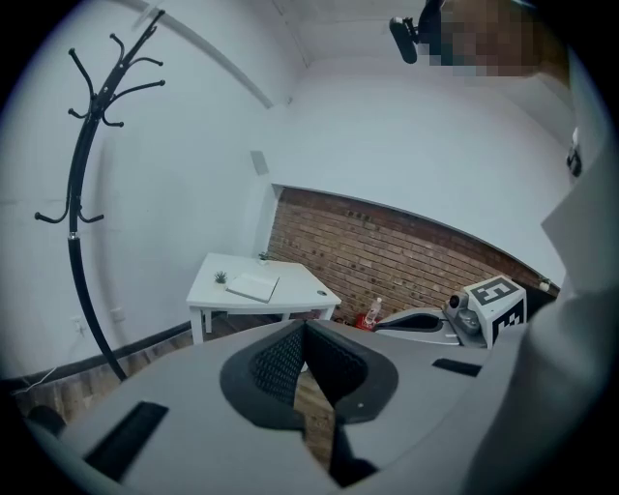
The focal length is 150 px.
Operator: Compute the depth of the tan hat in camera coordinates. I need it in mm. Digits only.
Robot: can't see any tan hat
